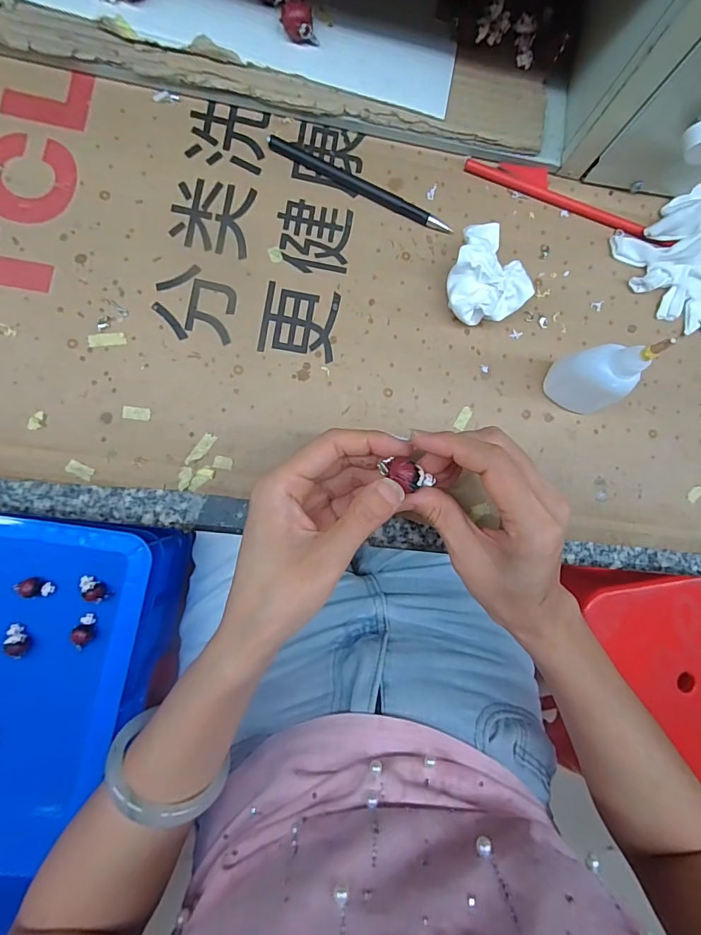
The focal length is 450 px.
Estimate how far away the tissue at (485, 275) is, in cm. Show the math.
Opposite edges: (491, 222), (491, 321)
True size ≈ 6.8 cm
Apparent size = 321 − 222 = 99 px
Distance from the camera = focal length × true size ÷ apparent size = 450 × 6.8 ÷ 99 = 30.9 cm
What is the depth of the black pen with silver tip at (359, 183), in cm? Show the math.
Opposite edges: (268, 142), (450, 233)
True size ≈ 14.3 cm
Apparent size = √((450 − 268)² + (233 − 142)²) = 203 px
Distance from the camera = focal length × true size ÷ apparent size = 450 × 14.3 ÷ 203 = 31.7 cm
